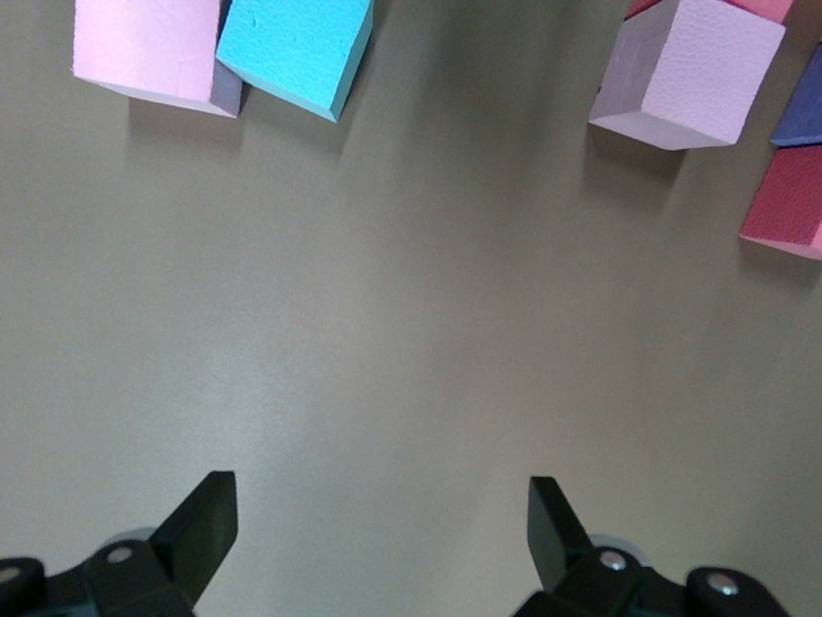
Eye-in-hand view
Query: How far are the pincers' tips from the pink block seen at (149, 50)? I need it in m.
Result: 0.230 metres
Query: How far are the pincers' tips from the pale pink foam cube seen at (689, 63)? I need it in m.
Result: 0.258 metres
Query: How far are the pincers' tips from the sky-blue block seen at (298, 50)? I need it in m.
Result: 0.207 metres
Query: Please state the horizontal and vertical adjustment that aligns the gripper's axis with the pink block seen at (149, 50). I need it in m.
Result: left: 0.115 metres, then up: 0.180 metres
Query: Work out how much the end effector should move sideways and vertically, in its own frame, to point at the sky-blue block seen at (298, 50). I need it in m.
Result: left: 0.046 metres, then up: 0.182 metres
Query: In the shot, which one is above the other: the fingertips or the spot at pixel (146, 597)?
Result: the fingertips
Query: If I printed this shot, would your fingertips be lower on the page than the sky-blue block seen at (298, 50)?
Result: yes
